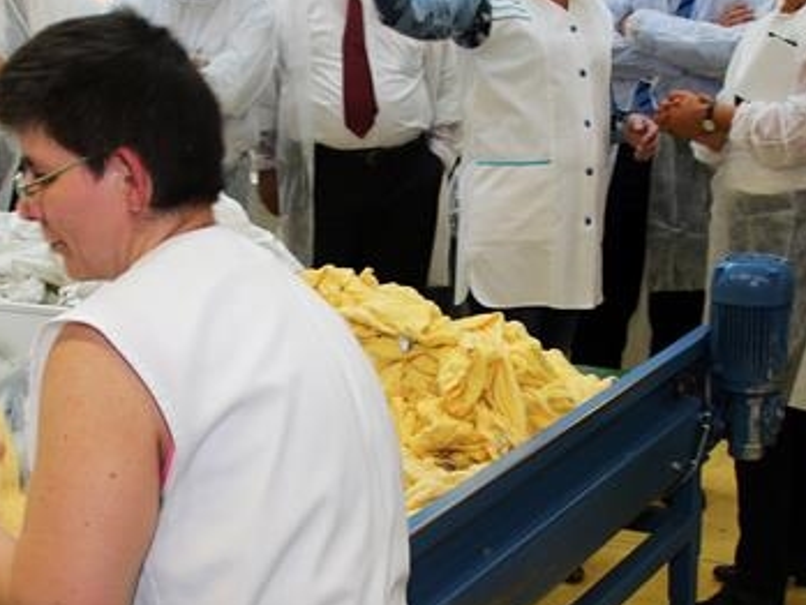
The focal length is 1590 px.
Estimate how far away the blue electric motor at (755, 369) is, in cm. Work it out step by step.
Opposite edges: (754, 253), (740, 461)
Physical size ~ 32.4 cm
Size in pixels = sqrt((754 - 740)**2 + (461 - 253)**2) = 208 px
Distance from the camera = focal length * physical size / size in pixels = 1590 * 32.4 / 208 = 247.7 cm
